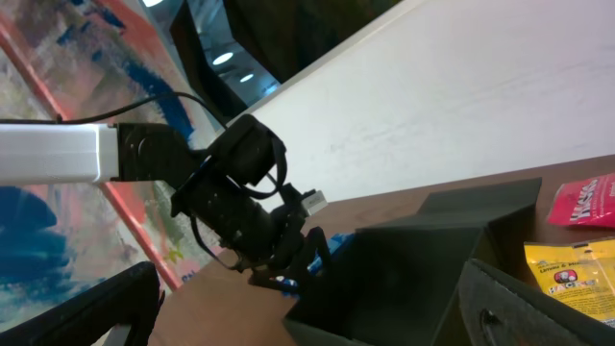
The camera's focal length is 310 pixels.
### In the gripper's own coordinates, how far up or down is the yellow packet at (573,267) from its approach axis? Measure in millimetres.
It's 134 millimetres down.

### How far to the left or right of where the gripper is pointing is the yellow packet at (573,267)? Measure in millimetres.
Around 254 millimetres right.

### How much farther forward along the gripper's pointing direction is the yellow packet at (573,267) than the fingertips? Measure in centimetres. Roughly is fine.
Approx. 16 centimetres.

